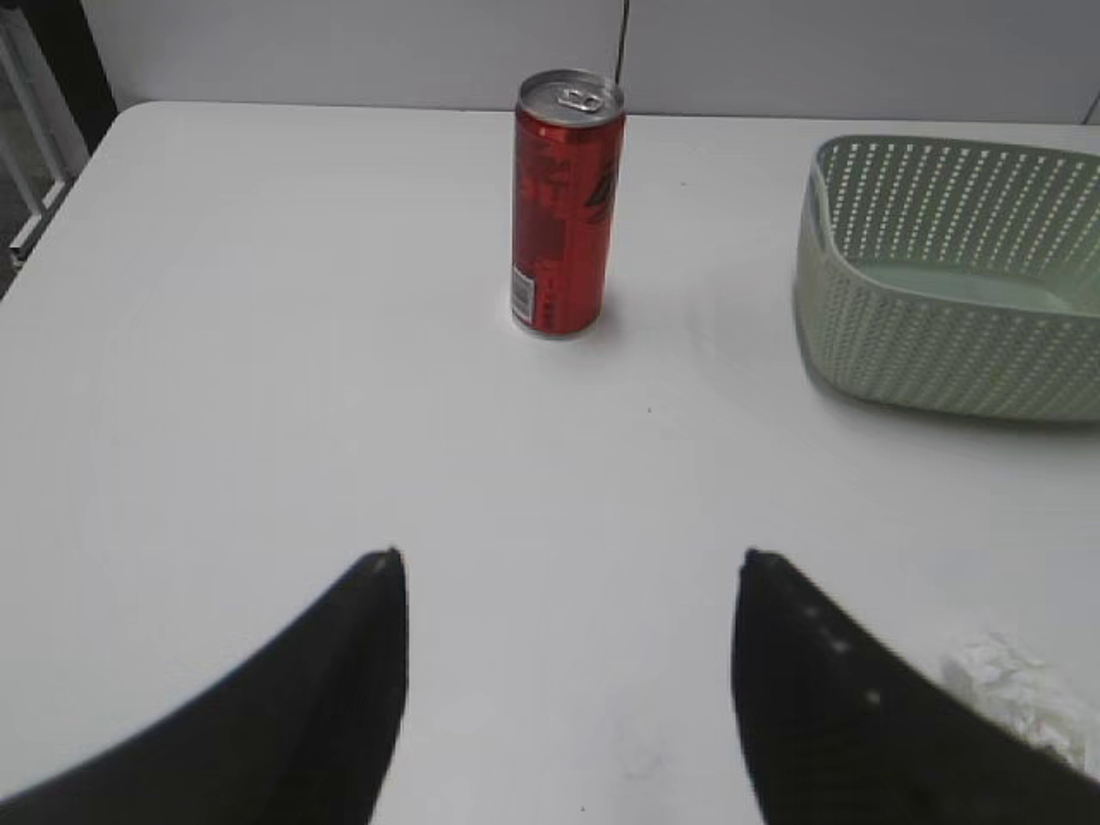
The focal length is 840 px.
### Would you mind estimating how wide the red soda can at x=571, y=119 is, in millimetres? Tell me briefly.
The width across the red soda can at x=571, y=119 works out to 54 mm.

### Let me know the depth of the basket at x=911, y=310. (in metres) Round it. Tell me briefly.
In camera coordinates, the basket at x=911, y=310 has a depth of 0.42 m.

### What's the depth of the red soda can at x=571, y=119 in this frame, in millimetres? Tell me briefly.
The estimated depth of the red soda can at x=571, y=119 from the camera is 415 mm.

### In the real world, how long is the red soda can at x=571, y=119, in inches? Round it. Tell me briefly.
In real life, the red soda can at x=571, y=119 is about 6 in long.

